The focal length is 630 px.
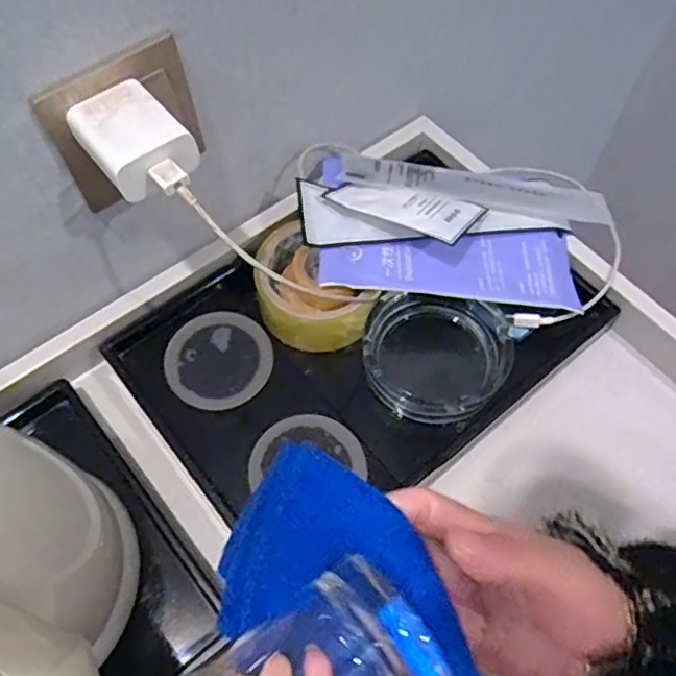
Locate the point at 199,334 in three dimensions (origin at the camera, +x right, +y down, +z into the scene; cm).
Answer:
(-10.1, -0.3, 46.3)

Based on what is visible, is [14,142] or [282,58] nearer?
[14,142]

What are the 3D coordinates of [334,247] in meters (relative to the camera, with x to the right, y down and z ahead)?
(-0.003, -0.064, 0.447)

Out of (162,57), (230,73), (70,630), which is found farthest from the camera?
(230,73)

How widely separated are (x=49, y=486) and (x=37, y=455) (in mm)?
18

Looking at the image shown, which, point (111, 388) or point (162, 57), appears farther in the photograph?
point (111, 388)

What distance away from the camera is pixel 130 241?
1.437 ft

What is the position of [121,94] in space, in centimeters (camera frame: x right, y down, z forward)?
(-11.5, -12.9, 33.5)

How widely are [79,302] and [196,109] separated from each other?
16.1 centimetres

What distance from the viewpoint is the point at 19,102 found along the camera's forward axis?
0.318 m

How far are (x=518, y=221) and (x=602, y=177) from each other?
0.527 metres

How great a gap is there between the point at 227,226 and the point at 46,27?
8.35 inches

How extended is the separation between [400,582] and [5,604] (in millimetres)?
166

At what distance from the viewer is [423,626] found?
26.0 centimetres

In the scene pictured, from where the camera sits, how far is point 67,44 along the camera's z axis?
0.315m

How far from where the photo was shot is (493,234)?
18.90 inches

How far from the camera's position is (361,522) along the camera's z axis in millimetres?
262

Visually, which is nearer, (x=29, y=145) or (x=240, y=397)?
(x=29, y=145)

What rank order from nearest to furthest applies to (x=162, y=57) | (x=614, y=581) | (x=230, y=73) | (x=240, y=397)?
(x=614, y=581) < (x=162, y=57) < (x=230, y=73) < (x=240, y=397)

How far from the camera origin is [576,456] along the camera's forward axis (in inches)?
17.78

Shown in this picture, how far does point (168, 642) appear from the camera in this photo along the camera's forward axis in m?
0.385

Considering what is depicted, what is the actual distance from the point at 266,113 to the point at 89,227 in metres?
0.143

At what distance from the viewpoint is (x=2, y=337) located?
1.379ft
